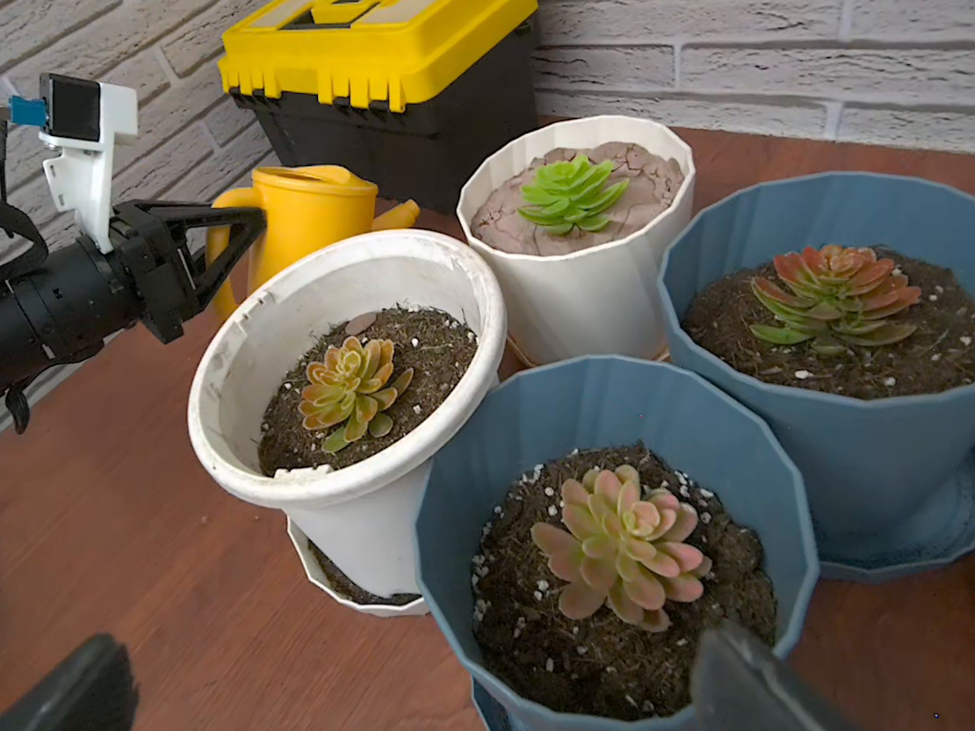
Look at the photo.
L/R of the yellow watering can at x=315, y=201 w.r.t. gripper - left
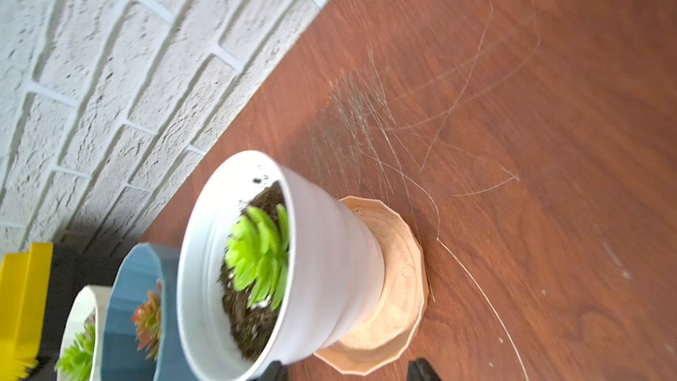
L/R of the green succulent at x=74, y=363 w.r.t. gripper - left
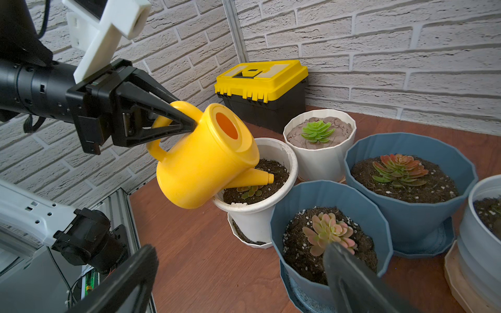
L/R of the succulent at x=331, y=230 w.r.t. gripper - right
